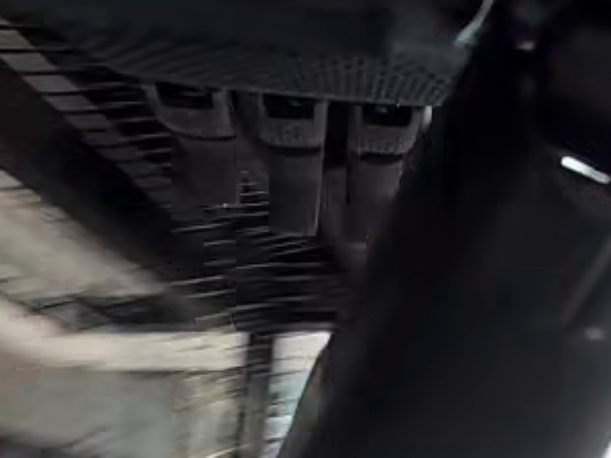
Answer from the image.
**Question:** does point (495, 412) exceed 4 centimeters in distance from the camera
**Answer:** yes

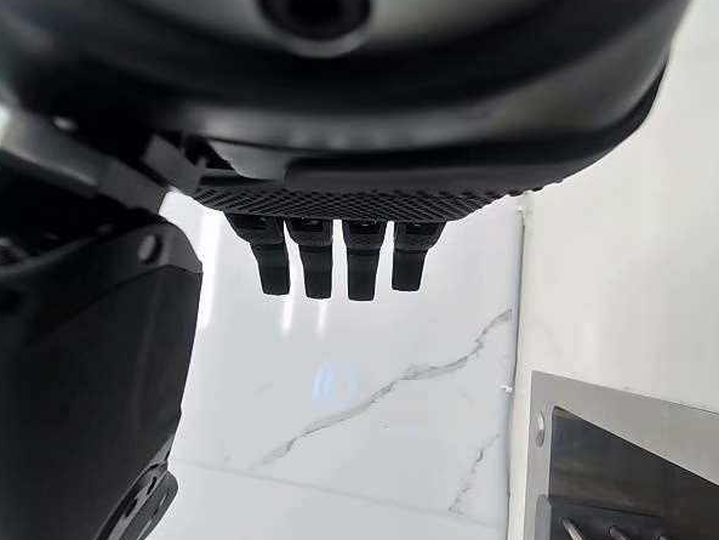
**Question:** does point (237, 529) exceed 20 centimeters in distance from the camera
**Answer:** yes

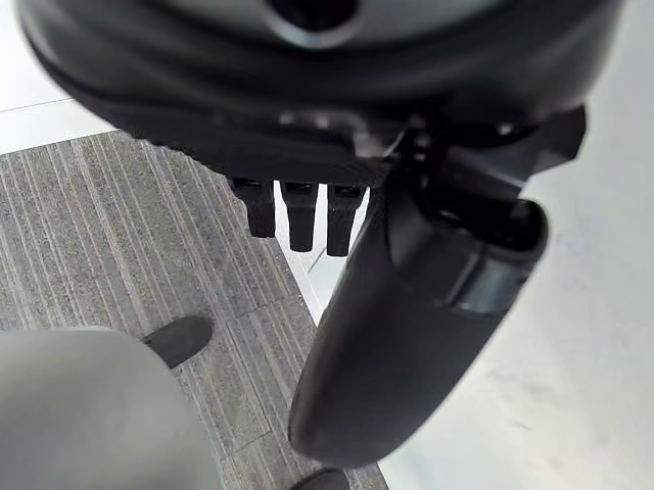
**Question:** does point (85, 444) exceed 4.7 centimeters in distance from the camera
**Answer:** yes

